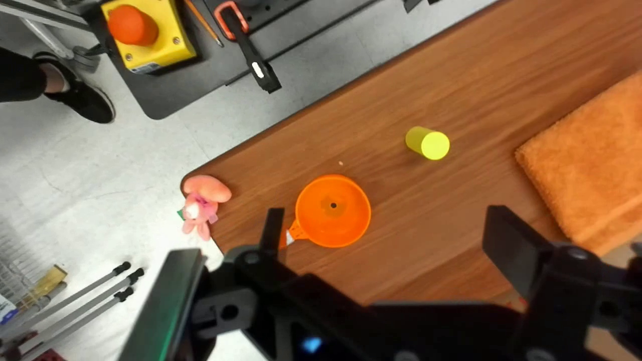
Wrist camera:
> If one sentence says the orange terry cloth at (580, 158) is not left of centre and another says the orange terry cloth at (580, 158) is not right of centre, which sentence is correct, the first or the second?
the first
> Which way should the wrist camera pan, right or left, to bring the orange terry cloth at (580, 158) to the middle of the image?
right
